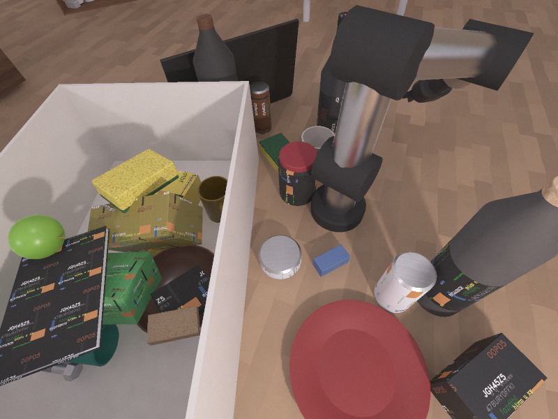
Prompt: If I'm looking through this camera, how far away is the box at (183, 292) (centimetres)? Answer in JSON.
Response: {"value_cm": 46.3}

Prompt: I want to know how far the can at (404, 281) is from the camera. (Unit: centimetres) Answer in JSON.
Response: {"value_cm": 41.9}

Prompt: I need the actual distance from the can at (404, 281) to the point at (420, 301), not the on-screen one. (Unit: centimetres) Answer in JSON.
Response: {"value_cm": 12.8}

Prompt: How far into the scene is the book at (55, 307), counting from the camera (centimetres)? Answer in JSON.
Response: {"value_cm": 37.7}

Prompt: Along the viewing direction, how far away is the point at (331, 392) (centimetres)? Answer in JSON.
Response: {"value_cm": 44.2}

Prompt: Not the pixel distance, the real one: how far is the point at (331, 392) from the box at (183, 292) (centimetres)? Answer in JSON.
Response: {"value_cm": 28.4}

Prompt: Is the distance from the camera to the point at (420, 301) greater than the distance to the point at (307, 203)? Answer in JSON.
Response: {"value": false}

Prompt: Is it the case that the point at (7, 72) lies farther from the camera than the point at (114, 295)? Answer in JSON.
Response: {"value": true}

